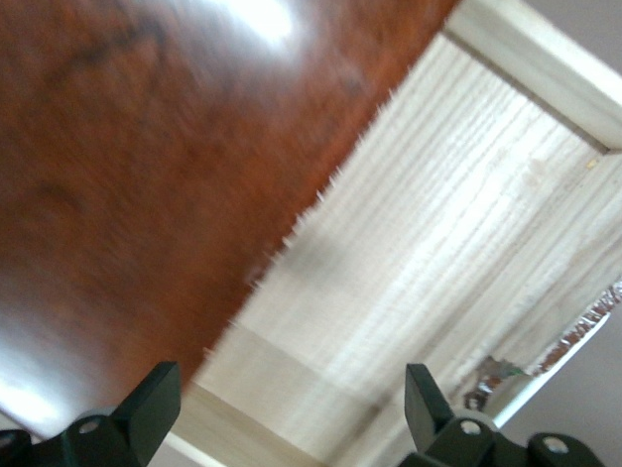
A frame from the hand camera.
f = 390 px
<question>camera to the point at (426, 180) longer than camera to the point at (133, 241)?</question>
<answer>Yes</answer>
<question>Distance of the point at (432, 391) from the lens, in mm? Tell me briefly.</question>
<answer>Close to 126 mm.</answer>
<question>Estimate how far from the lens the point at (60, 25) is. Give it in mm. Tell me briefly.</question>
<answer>Roughly 171 mm.</answer>
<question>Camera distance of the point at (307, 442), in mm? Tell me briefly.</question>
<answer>The point at (307, 442) sits about 297 mm away.</answer>
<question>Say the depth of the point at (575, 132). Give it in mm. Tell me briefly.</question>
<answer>232 mm or so.</answer>
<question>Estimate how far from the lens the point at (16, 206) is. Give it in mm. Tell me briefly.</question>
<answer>I'd estimate 192 mm.</answer>
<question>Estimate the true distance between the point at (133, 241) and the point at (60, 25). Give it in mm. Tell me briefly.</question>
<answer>Around 100 mm.</answer>
